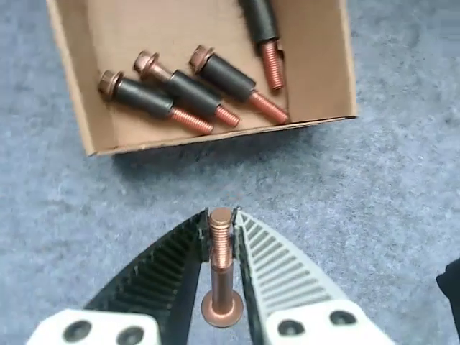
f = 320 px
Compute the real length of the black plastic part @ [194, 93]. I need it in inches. 1.3
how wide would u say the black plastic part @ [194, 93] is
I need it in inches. 0.7
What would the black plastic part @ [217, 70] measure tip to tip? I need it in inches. 1.3
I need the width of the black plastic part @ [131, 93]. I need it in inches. 0.6
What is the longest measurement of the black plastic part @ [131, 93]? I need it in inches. 1.4
